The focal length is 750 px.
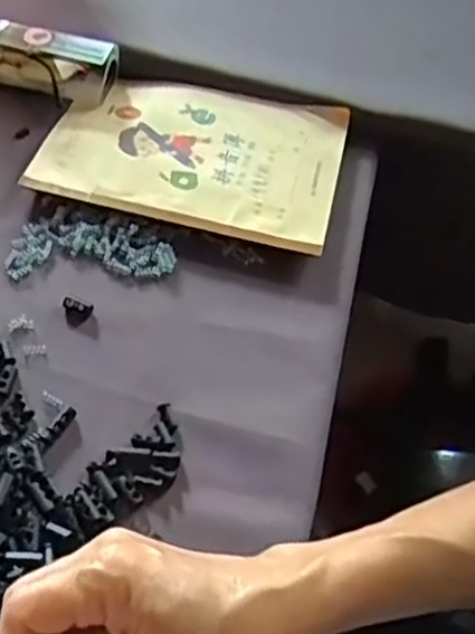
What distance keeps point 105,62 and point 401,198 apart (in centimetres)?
26.9

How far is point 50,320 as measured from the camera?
459 mm

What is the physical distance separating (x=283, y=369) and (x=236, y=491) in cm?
8.4

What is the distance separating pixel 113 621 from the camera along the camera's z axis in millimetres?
285

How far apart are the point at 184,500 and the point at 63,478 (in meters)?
0.067

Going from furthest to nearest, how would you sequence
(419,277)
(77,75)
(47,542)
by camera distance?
(419,277) → (77,75) → (47,542)

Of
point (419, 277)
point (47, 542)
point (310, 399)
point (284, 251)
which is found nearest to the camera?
point (47, 542)

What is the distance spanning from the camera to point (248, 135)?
56.0cm

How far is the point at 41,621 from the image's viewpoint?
0.282 m

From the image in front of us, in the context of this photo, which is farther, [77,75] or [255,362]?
[77,75]

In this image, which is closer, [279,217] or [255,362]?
[255,362]

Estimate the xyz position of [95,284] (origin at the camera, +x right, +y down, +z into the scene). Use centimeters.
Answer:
(-9.2, -2.1, 48.0)

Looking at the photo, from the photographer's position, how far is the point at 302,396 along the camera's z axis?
1.472ft

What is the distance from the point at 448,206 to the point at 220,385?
0.300 m

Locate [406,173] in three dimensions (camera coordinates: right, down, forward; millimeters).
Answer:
(133, -114, 610)

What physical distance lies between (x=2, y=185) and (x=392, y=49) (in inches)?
18.03

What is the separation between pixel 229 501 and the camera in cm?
40.9

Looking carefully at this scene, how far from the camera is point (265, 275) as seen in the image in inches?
19.63

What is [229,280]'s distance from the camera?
1.627 feet

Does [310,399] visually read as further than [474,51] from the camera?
No

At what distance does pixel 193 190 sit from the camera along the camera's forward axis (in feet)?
1.703

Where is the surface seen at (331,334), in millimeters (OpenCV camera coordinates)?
(58, 11, 476)

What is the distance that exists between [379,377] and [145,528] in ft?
1.742
